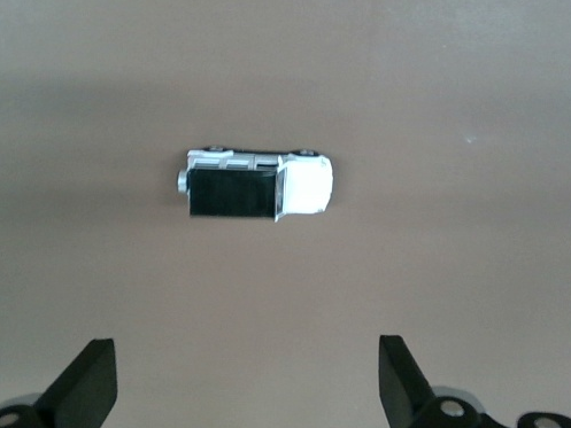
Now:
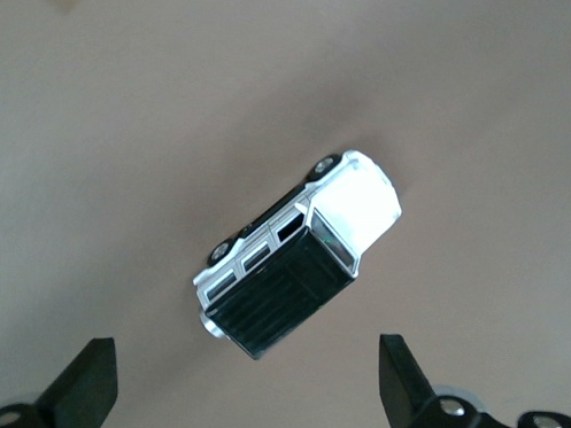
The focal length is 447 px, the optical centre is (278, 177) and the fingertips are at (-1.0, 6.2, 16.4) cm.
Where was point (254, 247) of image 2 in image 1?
[239, 160]
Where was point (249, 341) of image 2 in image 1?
[195, 204]
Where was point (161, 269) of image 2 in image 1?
[172, 132]
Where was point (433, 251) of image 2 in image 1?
[321, 249]
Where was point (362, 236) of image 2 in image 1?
[294, 204]
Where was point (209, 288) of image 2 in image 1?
[199, 162]
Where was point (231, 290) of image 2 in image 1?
[212, 170]
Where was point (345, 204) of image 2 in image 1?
[301, 179]
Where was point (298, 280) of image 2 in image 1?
[248, 193]
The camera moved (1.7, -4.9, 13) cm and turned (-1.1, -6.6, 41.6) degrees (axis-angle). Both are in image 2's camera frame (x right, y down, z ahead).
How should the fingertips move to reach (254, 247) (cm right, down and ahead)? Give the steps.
Same point in image 1: (239, 160)
Lens distortion: small
Corrected for the turn = (239, 160) rotated by (1.1, 6.6, -41.6) degrees = (282, 164)
Parallax in y = 164 - 247 = -83 px
Pixels from centre = 164 - 177 = -13 px
Depth = (focal length × move down - pixels from centre × move ahead) / parallax = (447 × (-4.9) - (-13) × 13) / (-83) = (-2190.3 - (-169)) / (-83) = -2021.3 / (-83) = 24.4 cm
Right of the camera = (x - centre x) × depth / focal length = (254 - 278) × 24.4 / 447 = -1.3 cm
Down from the camera = (y - centre y) × depth / focal length = (247 - 177) × 24.4 / 447 = 3.8 cm
From the fingertips = (right, down, depth) - fingertips = (-1.3, 3.8, 24.4) - (-1.0, 6.2, 16.4) = (-0.3, -2.4, 8.0) cm
Would the fingertips close on that exact spot? no
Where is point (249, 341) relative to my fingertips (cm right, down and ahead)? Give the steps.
Same point in image 1: (195, 204)
Lens distortion: small
Corrected for the turn = (195, 204) rotated by (1.1, 6.6, -41.6) degrees = (278, 226)
Parallax in y = 226 - 341 = -115 px
Pixels from centre = 226 - 177 = 49 px
Depth = (focal length × move down - pixels from centre × move ahead) / parallax = (447 × (-4.9) - 49 × 13) / (-115) = (-2190.3 - 637) / (-115) = -2827.3 / (-115) = 24.6 cm
Right of the camera = (x - centre x) × depth / focal length = (249 - 278) × 24.6 / 447 = -1.6 cm
Down from the camera = (y - centre y) × depth / focal length = (341 - 177) × 24.6 / 447 = 9.0 cm
From the fingertips = (right, down, depth) - fingertips = (-1.6, 9.0, 24.6) - (-1.0, 6.2, 16.4) = (-0.6, 2.8, 8.2) cm
Would the fingertips close on that exact spot? no
